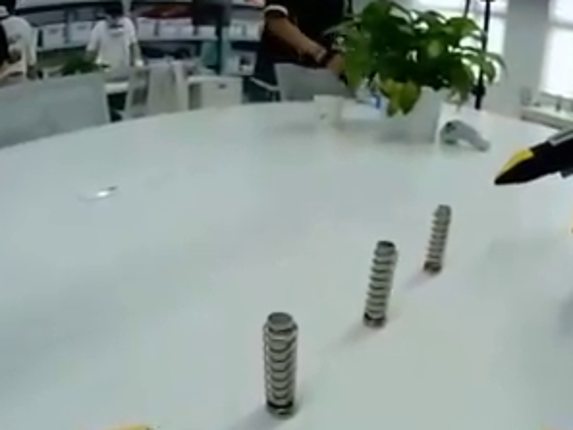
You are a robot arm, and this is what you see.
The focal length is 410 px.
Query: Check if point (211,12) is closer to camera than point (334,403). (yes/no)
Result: No
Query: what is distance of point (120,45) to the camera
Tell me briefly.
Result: It's roughly 3.68 metres from the lens.
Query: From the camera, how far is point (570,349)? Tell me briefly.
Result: Estimated at 0.22 metres.
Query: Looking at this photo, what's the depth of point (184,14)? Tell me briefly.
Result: Depth: 4.33 metres.
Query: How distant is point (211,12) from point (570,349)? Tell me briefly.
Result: My estimate is 4.28 metres.
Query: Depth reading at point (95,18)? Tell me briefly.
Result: The depth is 4.03 metres.
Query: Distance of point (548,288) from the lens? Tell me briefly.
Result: About 0.30 metres.
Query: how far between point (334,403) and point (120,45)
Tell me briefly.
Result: Close to 4.31 metres.
